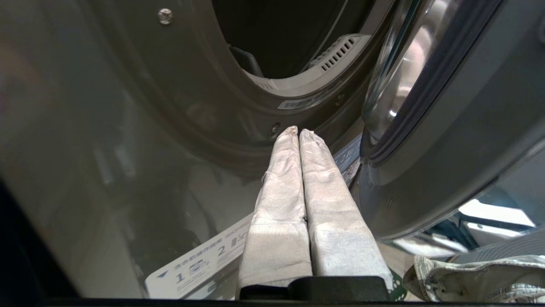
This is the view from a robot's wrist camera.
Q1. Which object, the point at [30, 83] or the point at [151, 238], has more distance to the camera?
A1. point at [151, 238]

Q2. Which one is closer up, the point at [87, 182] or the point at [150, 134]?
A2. point at [87, 182]

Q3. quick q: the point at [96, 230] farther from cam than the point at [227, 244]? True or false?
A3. false

